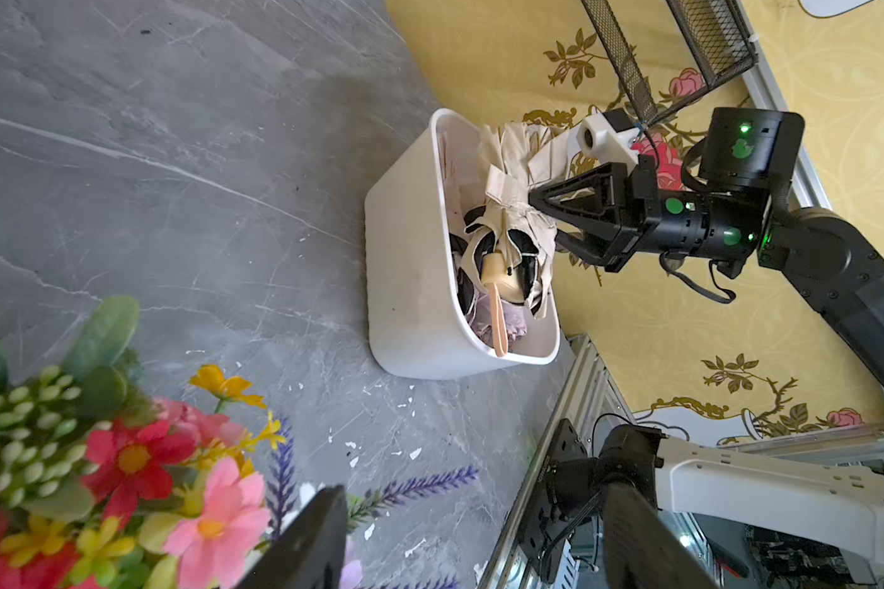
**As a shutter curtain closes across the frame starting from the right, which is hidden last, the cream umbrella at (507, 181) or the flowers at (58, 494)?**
The flowers.

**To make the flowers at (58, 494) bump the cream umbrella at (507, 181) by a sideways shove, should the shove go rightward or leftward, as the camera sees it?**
Rightward.

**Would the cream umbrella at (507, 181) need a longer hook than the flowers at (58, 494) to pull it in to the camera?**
Yes.

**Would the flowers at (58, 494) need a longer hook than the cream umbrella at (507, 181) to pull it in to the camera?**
No.

